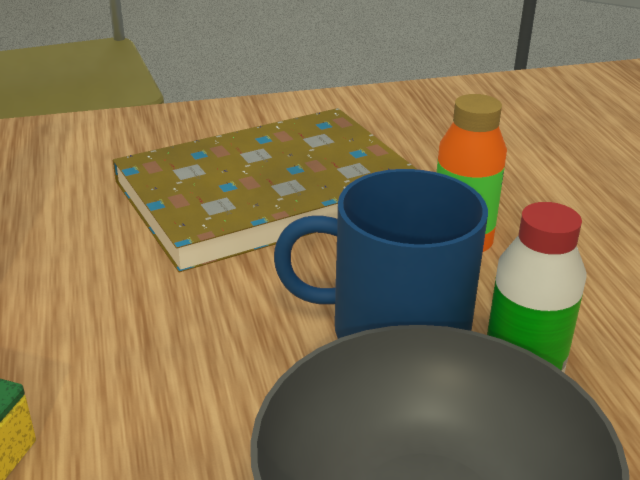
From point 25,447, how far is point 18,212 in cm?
24.4

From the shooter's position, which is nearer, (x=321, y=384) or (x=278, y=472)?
(x=278, y=472)

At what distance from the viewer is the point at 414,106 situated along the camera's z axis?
794 mm

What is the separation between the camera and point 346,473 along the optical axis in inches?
16.87

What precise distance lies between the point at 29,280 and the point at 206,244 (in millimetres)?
118

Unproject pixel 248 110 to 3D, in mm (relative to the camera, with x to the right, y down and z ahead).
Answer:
(-65, -117, 783)

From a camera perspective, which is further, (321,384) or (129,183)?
(129,183)

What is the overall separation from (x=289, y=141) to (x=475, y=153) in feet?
0.605

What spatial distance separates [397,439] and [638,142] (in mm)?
418

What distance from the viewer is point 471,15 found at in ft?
12.032

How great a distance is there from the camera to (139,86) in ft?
6.253

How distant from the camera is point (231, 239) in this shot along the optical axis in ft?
1.918

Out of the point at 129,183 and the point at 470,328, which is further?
the point at 129,183

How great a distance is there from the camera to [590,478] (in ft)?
1.308

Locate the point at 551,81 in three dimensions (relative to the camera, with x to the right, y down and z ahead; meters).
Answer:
(0.227, -0.155, 0.845)

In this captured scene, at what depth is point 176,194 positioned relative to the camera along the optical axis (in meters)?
0.619

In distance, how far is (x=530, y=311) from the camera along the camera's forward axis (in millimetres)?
448
